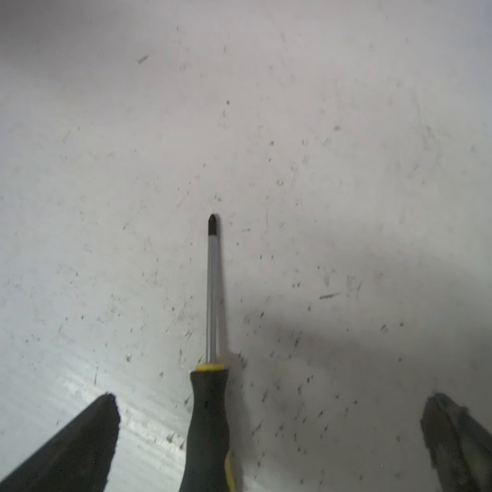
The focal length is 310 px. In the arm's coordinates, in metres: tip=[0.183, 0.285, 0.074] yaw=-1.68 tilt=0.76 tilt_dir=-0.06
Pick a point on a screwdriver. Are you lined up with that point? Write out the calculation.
Screwdriver: pixel (208, 491)
Where the gripper would land, going straight down: (274, 377)
Gap right in the picture ≈ -0.029 m
Gap up in the picture ≈ -0.039 m
Picture right, in the arm's axes = (cos(yaw), sin(yaw)) = (cos(-1.68), sin(-1.68)) = (-0.109, -0.994)
Picture up, in the arm's axes = (-sin(yaw), cos(yaw)) = (0.994, -0.109)
Move = gap right × picture right + gap up × picture up = -0.029 × (-0.109, -0.994) + (-0.039) × (0.994, -0.109) = (-0.036, 0.033) m
New position = tip + move = (0.183, 0.285) + (-0.036, 0.033) = (0.147, 0.318) m
Length of the move = √((-0.036)² + 0.033²) = 0.049 m
Lined up (within 0.02 m)? 0.049 ≥ 0.02, so no
